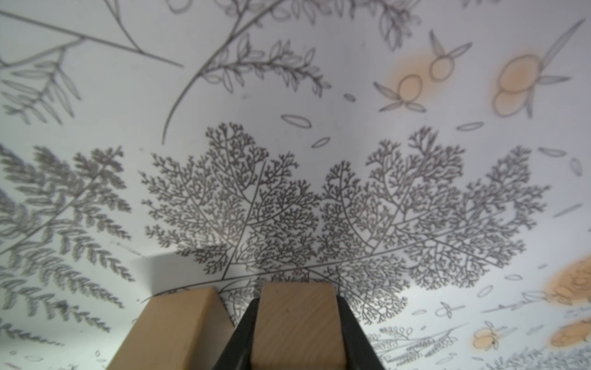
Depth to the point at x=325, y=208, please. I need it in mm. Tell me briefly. The camera is separated from the point at x=325, y=208 by 76 mm.
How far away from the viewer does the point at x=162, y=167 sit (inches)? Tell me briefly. In this image, the depth of the point at x=162, y=167 is roughly 2.7 in.
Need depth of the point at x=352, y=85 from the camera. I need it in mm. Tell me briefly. The range from the camera to the point at x=352, y=85 is 60 mm.
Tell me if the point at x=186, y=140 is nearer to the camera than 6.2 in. yes
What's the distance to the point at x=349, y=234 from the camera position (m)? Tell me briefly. Looking through the camera, the point at x=349, y=234 is about 0.081 m away.
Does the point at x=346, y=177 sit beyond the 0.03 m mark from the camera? yes
